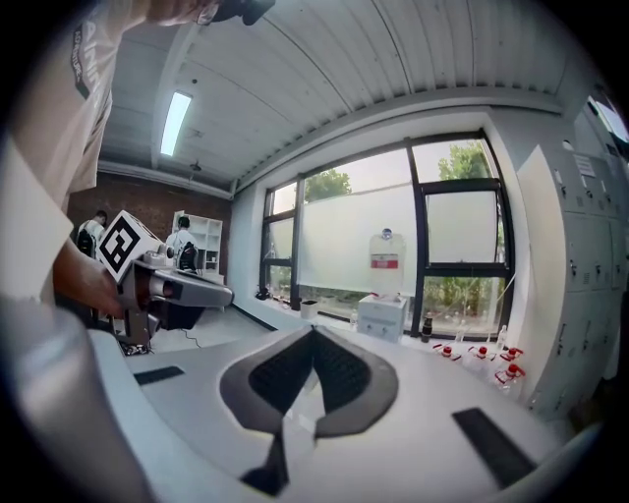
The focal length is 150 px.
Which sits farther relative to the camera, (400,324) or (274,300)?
(274,300)

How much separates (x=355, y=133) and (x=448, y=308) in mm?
2216

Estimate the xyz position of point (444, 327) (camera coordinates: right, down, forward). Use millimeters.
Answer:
(1310, 775, 1127)

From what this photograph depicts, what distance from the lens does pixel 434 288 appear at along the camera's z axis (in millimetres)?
1232

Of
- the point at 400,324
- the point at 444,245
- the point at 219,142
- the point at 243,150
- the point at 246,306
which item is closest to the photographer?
the point at 400,324

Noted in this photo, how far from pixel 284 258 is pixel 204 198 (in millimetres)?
2335

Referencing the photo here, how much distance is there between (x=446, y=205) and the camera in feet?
3.93

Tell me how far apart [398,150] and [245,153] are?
7.813ft

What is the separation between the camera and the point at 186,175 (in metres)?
2.34

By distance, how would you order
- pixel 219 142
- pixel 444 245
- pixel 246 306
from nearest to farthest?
1. pixel 444 245
2. pixel 219 142
3. pixel 246 306

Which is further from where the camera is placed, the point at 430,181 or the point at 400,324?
the point at 430,181

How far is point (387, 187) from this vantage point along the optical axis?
1576mm

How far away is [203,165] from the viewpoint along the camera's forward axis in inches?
87.83

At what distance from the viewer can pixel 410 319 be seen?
4.459ft

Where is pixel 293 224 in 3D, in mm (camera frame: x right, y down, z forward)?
(-361, -434, 2310)

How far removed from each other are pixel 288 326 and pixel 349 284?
0.98m

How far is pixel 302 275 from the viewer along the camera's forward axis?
2244 millimetres

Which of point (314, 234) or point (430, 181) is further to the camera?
point (314, 234)

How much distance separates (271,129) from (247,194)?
1.54 metres

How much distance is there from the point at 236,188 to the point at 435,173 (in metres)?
3.66

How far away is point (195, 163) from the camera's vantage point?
175.0 cm

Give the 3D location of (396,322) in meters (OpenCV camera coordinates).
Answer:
(0.510, 0.451, 0.820)

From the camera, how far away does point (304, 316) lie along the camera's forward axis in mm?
1739
